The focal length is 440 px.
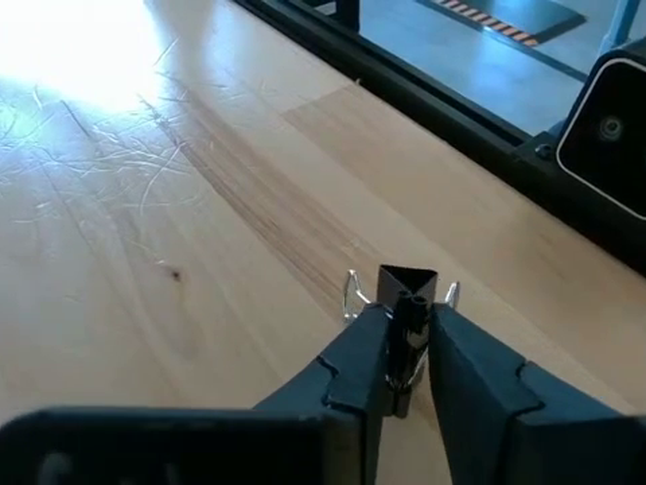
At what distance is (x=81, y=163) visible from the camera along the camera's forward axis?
187 millimetres

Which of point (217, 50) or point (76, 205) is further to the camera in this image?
point (217, 50)

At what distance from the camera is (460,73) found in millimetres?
1694

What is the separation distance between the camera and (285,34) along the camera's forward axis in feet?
0.861

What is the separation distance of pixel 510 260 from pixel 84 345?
138 millimetres

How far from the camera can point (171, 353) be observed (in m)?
0.130

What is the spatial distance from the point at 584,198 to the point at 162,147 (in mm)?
171

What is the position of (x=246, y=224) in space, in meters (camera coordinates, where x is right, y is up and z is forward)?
(-0.027, 0.007, 0.162)

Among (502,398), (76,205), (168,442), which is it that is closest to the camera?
(168,442)

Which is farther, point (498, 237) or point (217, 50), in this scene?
point (217, 50)

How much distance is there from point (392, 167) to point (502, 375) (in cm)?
12.6

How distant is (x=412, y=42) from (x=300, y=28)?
1821 millimetres

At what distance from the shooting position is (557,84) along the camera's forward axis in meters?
1.631

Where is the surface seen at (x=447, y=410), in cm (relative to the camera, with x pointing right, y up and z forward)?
(2.5, -3.3, 8.3)

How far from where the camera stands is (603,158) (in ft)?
0.457

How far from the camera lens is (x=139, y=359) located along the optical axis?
5.12 inches

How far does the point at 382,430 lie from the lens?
113mm
